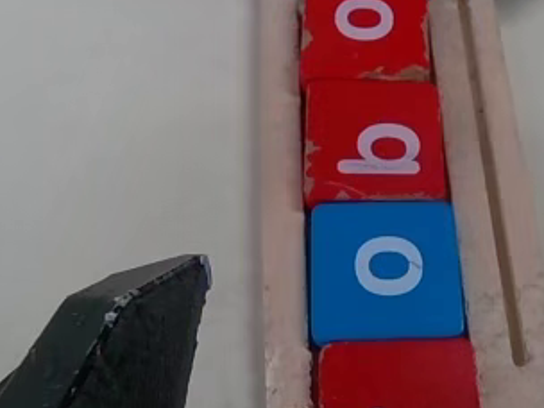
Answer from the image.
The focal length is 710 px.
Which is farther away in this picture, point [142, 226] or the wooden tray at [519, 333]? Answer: point [142, 226]
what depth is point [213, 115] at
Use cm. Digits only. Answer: 18
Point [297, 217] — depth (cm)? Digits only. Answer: 15
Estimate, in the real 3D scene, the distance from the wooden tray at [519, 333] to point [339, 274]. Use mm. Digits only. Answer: 39
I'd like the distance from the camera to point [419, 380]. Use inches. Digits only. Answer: 5
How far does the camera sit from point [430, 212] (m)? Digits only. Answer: 0.15
